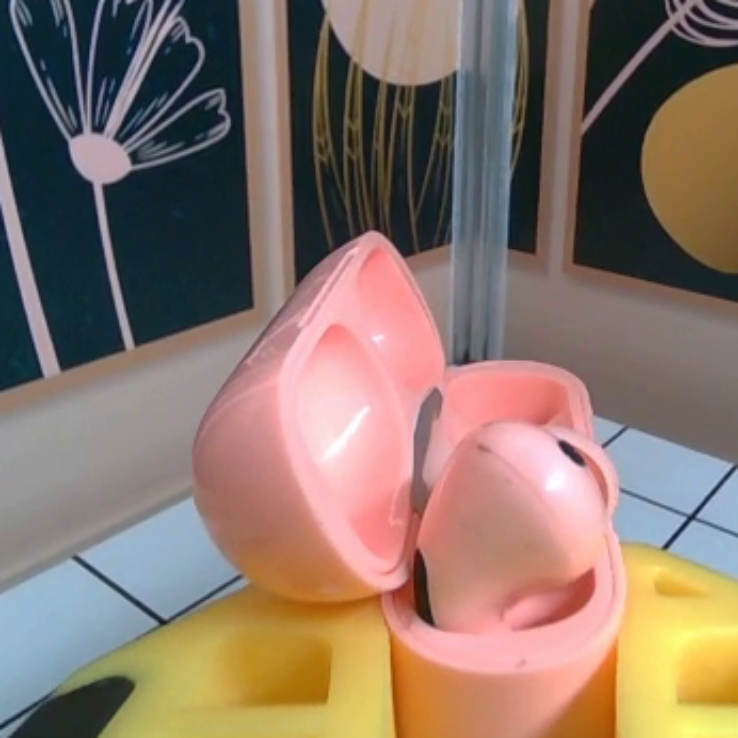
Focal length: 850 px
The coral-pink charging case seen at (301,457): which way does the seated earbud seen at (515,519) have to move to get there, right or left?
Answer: Left.
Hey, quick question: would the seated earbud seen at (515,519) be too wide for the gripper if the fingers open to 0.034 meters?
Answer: No.
